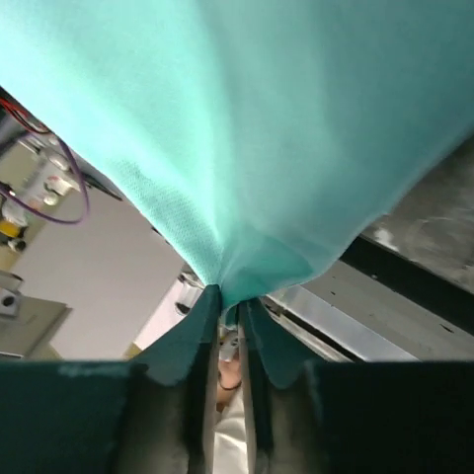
**Camera distance of the turquoise cloth at x=240, y=127 (inches)?**
3.6

